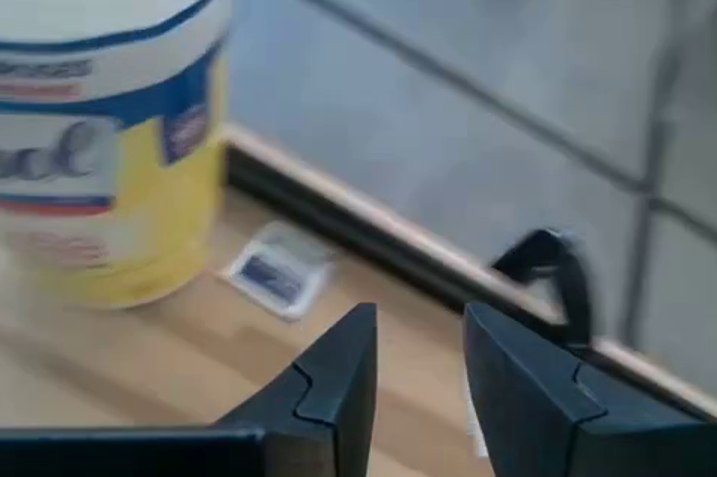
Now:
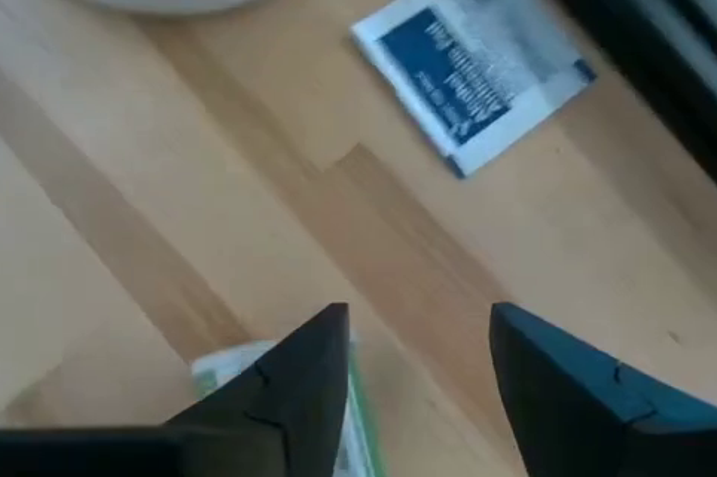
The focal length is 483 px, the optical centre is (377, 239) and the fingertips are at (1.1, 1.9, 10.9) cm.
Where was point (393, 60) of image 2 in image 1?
[242, 281]
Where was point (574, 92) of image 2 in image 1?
[329, 268]
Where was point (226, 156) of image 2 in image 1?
[177, 347]
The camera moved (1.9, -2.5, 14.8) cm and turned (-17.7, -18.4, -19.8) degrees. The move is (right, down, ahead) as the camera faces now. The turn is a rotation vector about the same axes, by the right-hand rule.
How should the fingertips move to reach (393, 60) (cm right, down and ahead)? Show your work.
Same point in image 1: (242, 281)
Lens distortion: small
With the camera's turn undone = (242, 281) rotated by (17.7, 18.4, 19.8) degrees = (417, 111)
Disparity in y = 111 − 60 = 51 px
Pixels from centre = 111 − 239 = -128 px
Depth = (focal length × move down − pixels from centre × move ahead) / disparity = (483 × (-2.5) − (-128) × 14.8) / 51 = (-1207.5 − (-1894.4)) / 51 = 686.9 / 51 = 13.5 cm
Right of the camera = (x − centre x) × depth / focal length = (393 − 377) × 13.5 / 483 = 0.4 cm
Down from the camera = (y − centre y) × depth / focal length = (60 − 239) × 13.5 / 483 = -5.0 cm
From the fingertips = (right, down, depth) − fingertips = (0.4, -5.0, 13.5) − (1.1, 1.9, 10.9) = (-0.7, -6.9, 2.6) cm
Would the fingertips close on that exact spot? no
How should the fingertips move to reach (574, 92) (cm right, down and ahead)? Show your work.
Same point in image 1: (329, 268)
Lens distortion: small
With the camera's turn undone = (329, 268) rotated by (17.7, 18.4, 19.8) degrees = (505, 126)
Disparity in x = 505 − 574 = -69 px
Pixels from centre = 505 − 377 = 128 px
Depth = (focal length × move right − pixels from centre × move ahead) / disparity = (483 × 1.9 − 128 × 14.8) / (-69) = (917.7 − 1894.4) / (-69) = -976.7 / (-69) = 14.2 cm
Right of the camera = (x − centre x) × depth / focal length = (574 − 377) × 14.2 / 483 = 5.8 cm
Down from the camera = (y − centre y) × depth / focal length = (92 − 239) × 14.2 / 483 = -4.3 cm
From the fingertips = (right, down, depth) − fingertips = (5.8, -4.3, 14.2) − (1.1, 1.9, 10.9) = (4.7, -6.2, 3.3) cm
Would the fingertips close on that exact spot? no
